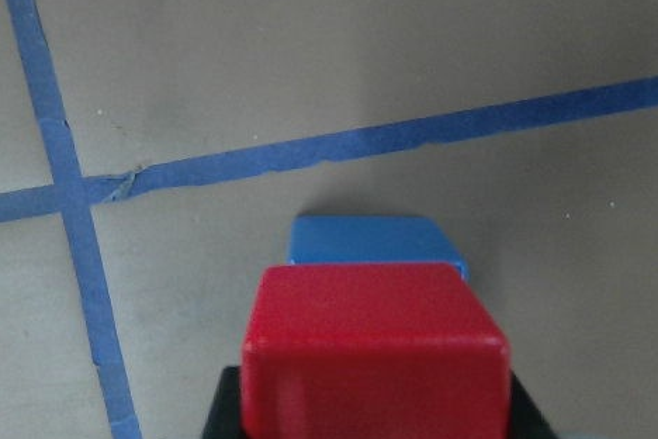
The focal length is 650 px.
The sideways and vertical offset from the gripper's axis to the blue block located at x=324, y=239 is 0.4 inches to the left and 1.2 inches up.
The red block located at x=377, y=363 appears at a camera distance of 4.6 inches.
From where the picture was taken, the blue block located at x=324, y=239 is about 7.8 inches away.
